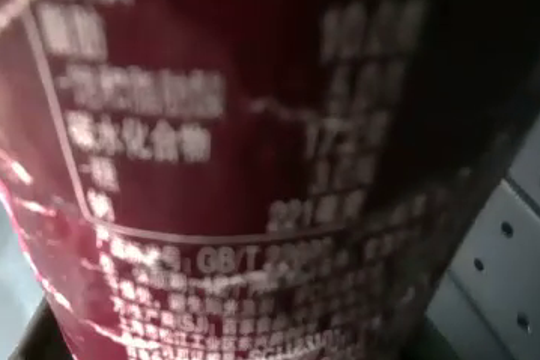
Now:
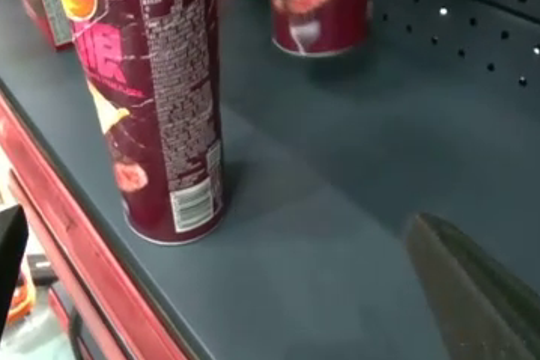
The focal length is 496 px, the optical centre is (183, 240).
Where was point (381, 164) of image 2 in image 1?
out of view
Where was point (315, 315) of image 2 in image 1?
out of view
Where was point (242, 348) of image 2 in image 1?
out of view
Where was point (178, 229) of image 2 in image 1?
out of view
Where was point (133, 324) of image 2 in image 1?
out of view
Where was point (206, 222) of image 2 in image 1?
out of view
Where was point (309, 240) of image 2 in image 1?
out of view
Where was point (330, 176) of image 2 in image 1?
out of view
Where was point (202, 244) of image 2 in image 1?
out of view
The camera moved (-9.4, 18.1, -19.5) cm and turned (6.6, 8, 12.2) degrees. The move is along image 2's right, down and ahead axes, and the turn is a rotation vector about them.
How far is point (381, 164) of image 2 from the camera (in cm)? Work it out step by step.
Match in image 1: out of view, so can't triangulate
Depth ≈ 32.9 cm
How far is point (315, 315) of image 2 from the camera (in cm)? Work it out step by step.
Match in image 1: out of view, so can't triangulate
Depth ≈ 26.5 cm
